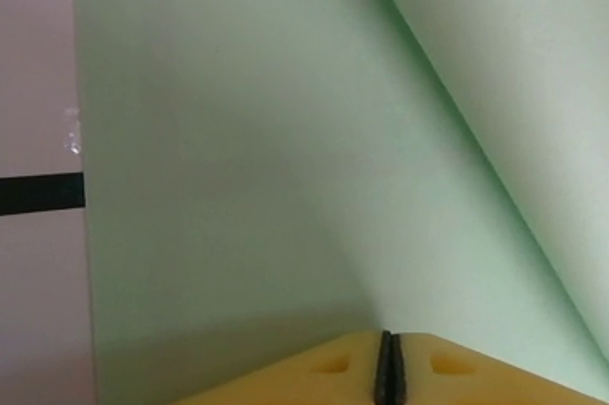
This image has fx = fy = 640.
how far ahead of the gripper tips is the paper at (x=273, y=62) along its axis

10mm from the fingertips.

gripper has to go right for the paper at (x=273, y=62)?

nope

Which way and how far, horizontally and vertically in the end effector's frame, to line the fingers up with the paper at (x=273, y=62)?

It's 16mm to the left and 43mm up.

